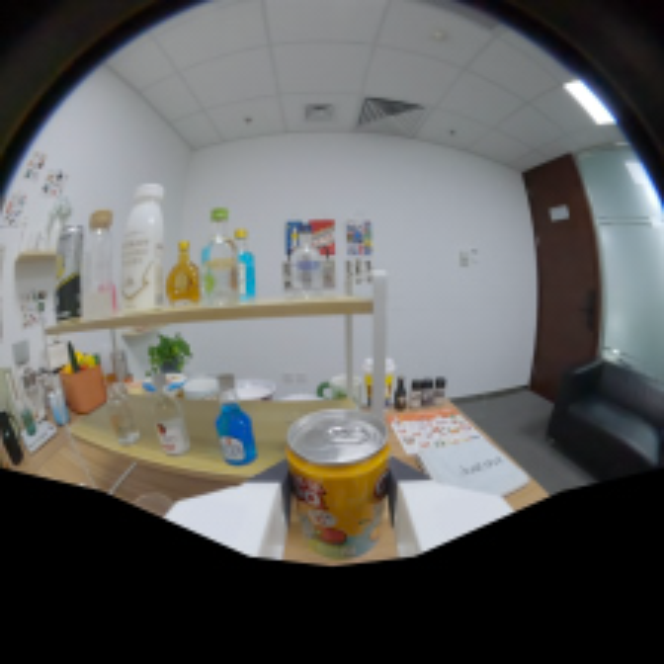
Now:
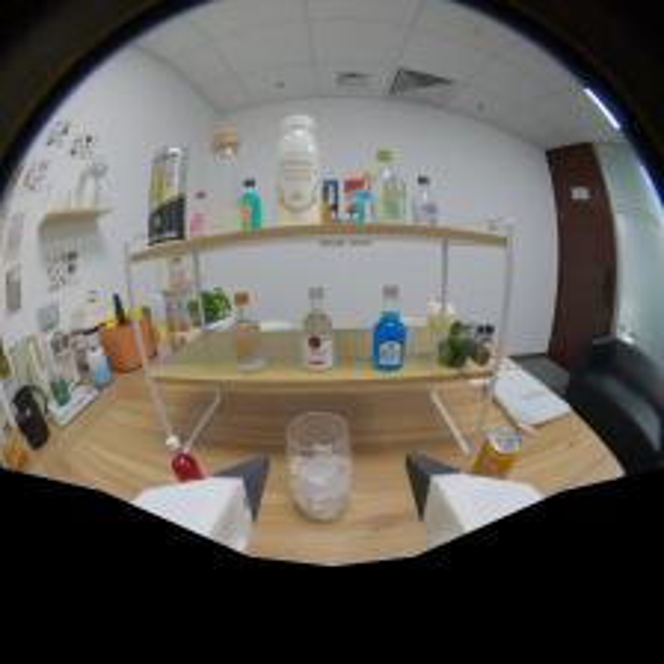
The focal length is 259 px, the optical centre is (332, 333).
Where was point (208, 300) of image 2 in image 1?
[167, 347]
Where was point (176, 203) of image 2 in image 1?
[71, 282]
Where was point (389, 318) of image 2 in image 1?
[228, 411]
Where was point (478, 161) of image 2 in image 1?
[450, 192]
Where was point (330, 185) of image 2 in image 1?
[294, 226]
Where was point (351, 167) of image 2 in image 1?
[316, 207]
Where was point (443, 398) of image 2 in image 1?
hidden
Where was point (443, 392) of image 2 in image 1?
hidden
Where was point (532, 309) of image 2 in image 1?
[510, 343]
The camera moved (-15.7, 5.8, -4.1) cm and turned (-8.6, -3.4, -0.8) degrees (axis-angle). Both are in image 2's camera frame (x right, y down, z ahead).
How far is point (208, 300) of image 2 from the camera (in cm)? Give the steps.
Match in image 1: (167, 347)
Lens distortion: too large to triangulate
Depth by eye ≈ 139.4 cm
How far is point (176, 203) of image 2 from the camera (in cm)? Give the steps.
Match in image 1: (71, 282)
Lens distortion: too large to triangulate
Depth by eye ≈ 25.0 cm
